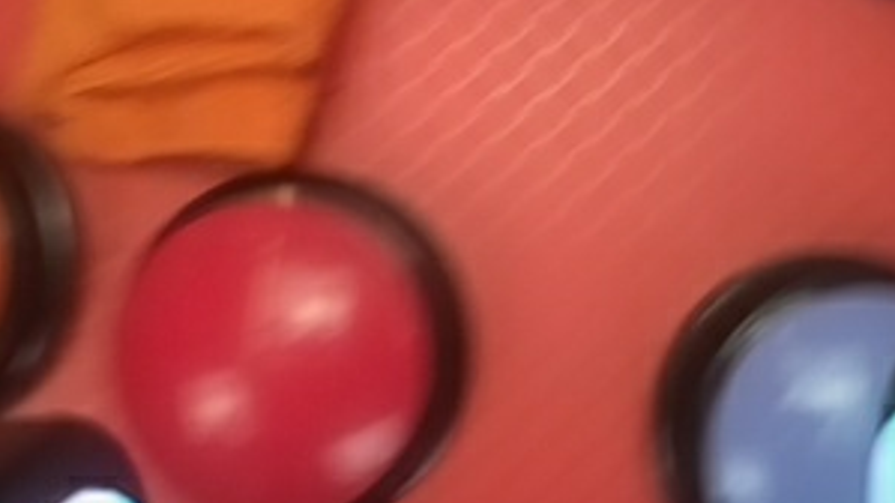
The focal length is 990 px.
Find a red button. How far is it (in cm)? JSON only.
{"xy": [288, 324], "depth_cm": 22.1}
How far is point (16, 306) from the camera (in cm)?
23.4
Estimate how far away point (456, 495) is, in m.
0.24
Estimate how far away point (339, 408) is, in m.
0.22
